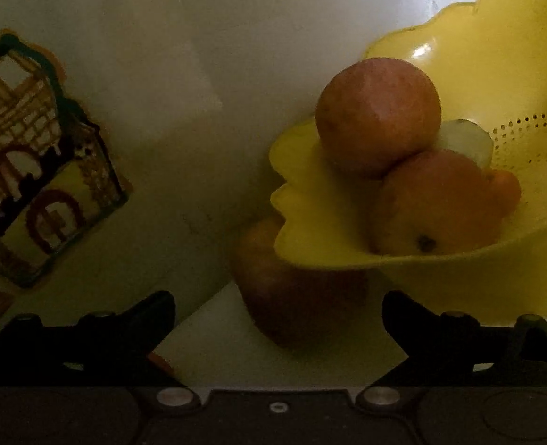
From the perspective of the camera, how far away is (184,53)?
148mm

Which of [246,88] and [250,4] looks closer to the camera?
[250,4]

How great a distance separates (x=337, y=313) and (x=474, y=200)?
8.1cm

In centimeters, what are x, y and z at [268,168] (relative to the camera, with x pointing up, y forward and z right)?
(3.3, 21.3, -0.3)

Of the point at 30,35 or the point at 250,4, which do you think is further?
the point at 250,4

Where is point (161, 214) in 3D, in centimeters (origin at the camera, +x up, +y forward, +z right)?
(0.4, 17.6, -5.8)

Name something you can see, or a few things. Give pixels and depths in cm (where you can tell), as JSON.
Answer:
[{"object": "yellow bowl", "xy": [525, 263]}, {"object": "wall", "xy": [190, 50], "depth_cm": 14.9}]

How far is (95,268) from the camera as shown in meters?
0.16

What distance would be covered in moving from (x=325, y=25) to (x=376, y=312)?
0.17 meters

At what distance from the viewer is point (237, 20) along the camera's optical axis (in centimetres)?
15.7

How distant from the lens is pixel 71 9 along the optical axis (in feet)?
0.35

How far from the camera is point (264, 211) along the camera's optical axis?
8.91 inches

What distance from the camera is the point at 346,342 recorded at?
0.17 m

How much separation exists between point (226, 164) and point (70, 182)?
8.5 cm

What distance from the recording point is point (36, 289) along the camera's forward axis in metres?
0.14

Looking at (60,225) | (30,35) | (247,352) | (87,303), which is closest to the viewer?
(30,35)

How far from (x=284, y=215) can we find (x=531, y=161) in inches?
6.14

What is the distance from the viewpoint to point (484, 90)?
0.19 m
